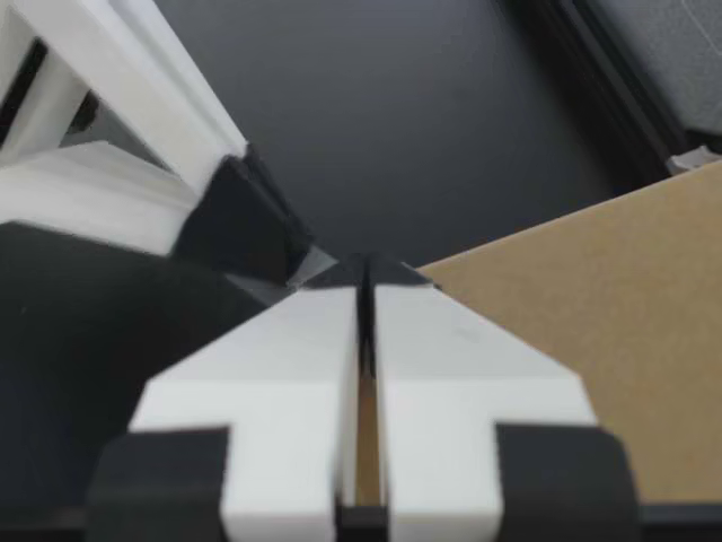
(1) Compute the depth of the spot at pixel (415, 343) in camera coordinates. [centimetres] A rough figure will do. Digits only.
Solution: 8
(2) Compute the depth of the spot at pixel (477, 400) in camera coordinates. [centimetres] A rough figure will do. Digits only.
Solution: 6
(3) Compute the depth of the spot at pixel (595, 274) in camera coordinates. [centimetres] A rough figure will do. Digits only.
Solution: 16
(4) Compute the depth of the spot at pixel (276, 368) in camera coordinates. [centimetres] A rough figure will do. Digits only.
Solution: 7
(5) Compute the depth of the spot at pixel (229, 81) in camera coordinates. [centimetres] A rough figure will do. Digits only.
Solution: 32
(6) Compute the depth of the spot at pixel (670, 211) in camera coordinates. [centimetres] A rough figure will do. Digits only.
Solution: 16
